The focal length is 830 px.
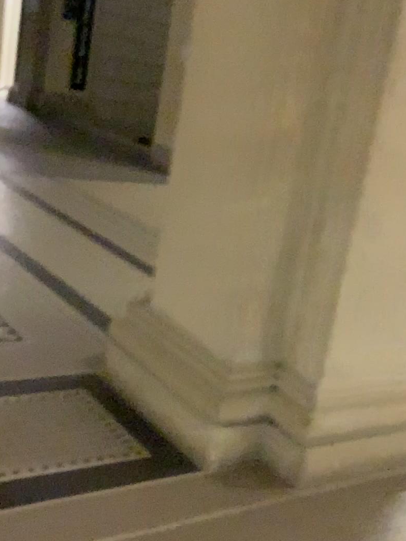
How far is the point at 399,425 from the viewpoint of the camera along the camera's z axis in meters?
2.57

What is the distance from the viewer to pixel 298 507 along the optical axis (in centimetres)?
227

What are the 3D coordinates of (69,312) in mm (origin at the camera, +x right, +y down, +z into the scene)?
(-559, 180, 3557)

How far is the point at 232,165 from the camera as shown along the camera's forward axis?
2.42m

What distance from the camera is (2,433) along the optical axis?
2.43 metres

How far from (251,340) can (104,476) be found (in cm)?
57

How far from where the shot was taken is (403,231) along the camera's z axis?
2.44 metres

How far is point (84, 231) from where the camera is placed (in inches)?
194

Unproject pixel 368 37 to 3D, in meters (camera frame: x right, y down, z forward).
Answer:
(0.44, -0.62, 2.21)

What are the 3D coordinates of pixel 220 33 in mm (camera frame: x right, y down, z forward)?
(52, -699, 2469)

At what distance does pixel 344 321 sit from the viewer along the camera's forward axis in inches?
95.5

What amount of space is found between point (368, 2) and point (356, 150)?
0.39 metres

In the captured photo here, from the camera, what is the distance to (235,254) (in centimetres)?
244

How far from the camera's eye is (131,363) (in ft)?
8.99

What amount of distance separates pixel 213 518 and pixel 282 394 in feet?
1.54
